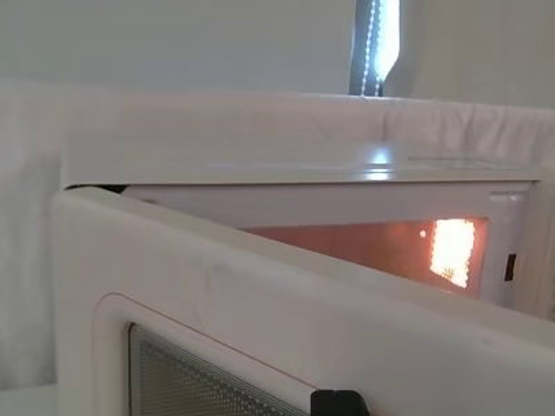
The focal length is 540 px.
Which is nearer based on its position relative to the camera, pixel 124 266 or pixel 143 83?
pixel 124 266

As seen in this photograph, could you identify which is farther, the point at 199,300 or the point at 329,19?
the point at 329,19

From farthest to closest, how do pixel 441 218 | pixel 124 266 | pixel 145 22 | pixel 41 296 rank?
1. pixel 145 22
2. pixel 41 296
3. pixel 441 218
4. pixel 124 266

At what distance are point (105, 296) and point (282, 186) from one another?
0.121 meters

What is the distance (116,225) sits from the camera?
9.90 inches

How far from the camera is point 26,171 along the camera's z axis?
0.583 m

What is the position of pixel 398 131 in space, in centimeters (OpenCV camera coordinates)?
(16.5, -10.4, 72.7)

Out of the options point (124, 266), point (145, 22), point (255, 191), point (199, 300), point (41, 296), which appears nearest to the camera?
point (199, 300)

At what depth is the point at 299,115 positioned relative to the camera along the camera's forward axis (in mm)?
677

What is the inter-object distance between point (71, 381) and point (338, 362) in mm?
189

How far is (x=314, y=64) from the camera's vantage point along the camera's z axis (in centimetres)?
92.5

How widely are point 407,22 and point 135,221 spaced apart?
2.735 feet

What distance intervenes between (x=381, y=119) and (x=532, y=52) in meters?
0.499

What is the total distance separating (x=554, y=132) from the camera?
82.1 centimetres

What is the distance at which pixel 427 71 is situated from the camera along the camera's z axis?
3.230 feet

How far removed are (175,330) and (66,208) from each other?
0.098 metres

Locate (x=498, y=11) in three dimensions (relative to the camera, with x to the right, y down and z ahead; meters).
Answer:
(0.409, -0.364, 0.979)

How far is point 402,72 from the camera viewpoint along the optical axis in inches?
38.34

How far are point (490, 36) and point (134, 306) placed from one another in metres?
0.947

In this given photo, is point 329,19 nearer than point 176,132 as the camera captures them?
No

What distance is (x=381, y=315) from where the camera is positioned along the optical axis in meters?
0.169

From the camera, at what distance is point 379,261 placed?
38.4 cm

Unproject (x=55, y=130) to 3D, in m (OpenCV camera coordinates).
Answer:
(-0.236, -0.083, 0.585)
